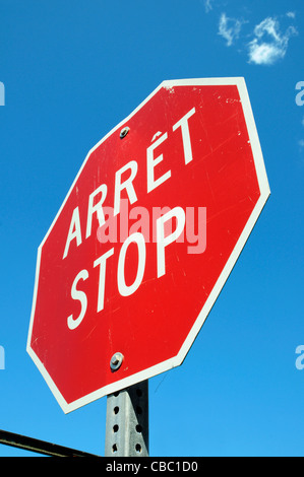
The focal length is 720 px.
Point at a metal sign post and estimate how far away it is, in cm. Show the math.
Pixel: (127, 422)
Edge pixels: (123, 456), (134, 385)
Apparent span = √((134 - 123)² + (456 - 385)²) = 72 px
Actual span ≈ 12.1 cm
Distance = focal length · actual span / apparent span = 720 · 12.1 / 72 = 121.0 cm
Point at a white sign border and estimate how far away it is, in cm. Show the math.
Pixel: (222, 278)
Edge pixels: (66, 412), (243, 80)
Apparent span = √((243 - 66)² + (412 - 80)²) = 376 px
Actual span ≈ 61.9 cm
Distance = focal length · actual span / apparent span = 720 · 61.9 / 376 = 118.5 cm
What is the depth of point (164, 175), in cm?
140.1
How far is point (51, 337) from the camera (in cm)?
147.7
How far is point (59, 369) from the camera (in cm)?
140.0
